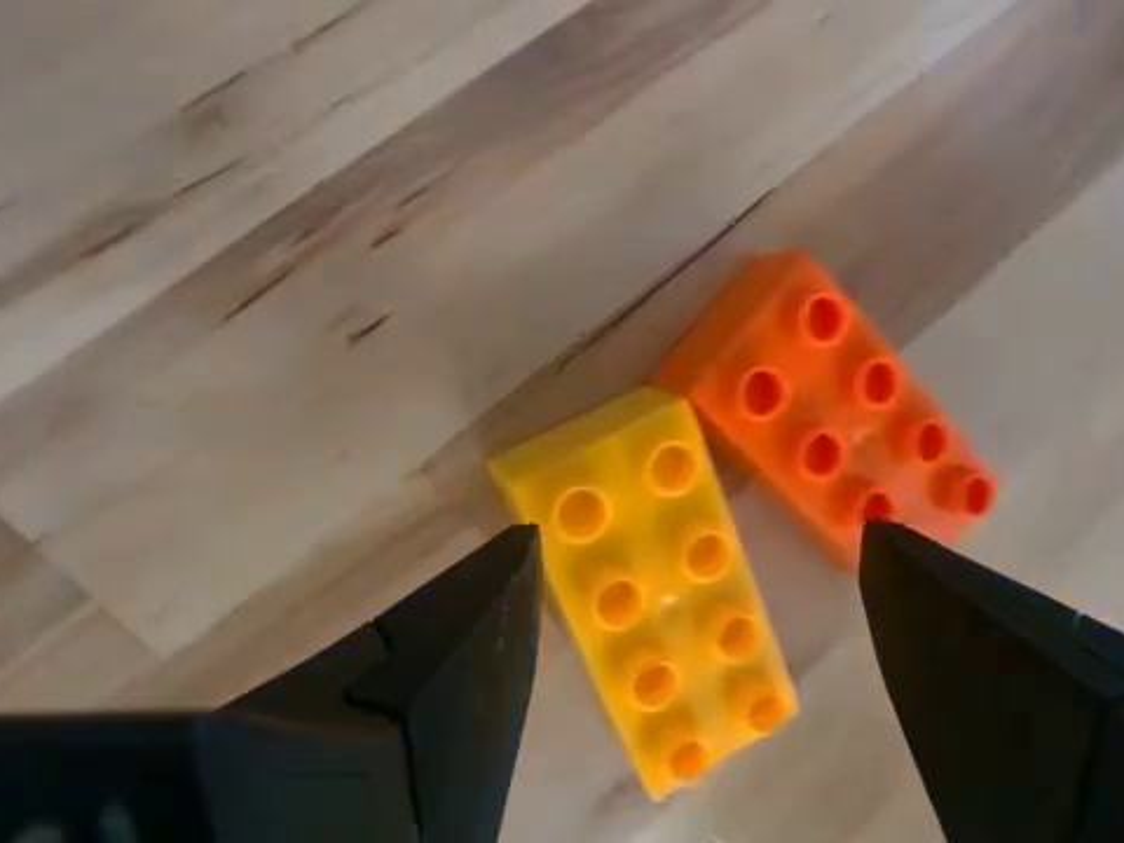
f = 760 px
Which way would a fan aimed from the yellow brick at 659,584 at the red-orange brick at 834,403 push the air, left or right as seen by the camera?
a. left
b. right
b.

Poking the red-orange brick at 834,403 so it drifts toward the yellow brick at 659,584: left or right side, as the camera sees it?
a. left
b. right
b.

